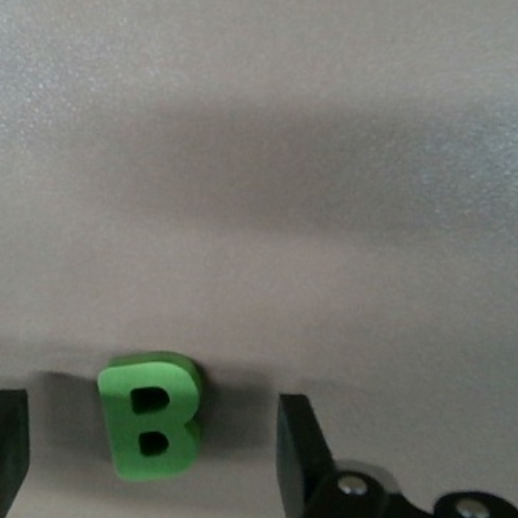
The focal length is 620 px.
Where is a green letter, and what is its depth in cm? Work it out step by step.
Location: (147, 389)
Endpoints: (145, 355), (162, 477)
Size in pixels = √((162 − 145)² + (477 − 355)²) = 123 px
Physical size ≈ 3.3 cm
Distance = focal length × physical size / size in pixels = 620 × 3.3 / 123 = 16.6 cm
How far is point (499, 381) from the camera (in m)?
0.161
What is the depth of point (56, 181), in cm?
15.8
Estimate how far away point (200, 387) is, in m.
0.160
